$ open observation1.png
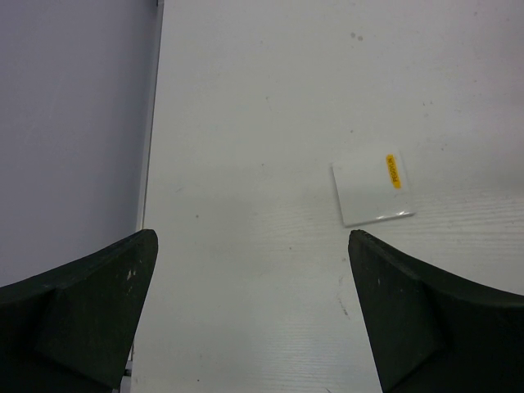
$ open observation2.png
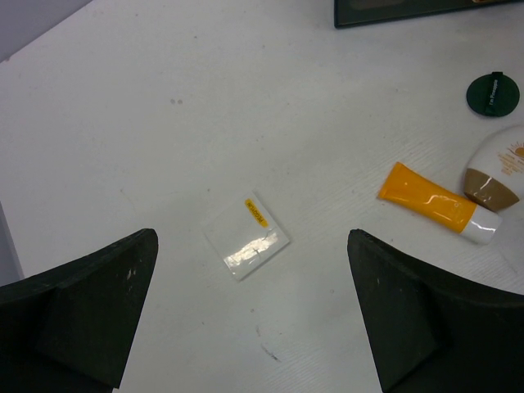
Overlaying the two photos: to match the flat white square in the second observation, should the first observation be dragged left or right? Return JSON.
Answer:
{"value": "left"}
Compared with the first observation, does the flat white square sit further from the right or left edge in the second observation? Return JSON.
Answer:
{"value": "right"}
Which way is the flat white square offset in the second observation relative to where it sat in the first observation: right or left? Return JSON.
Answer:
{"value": "left"}
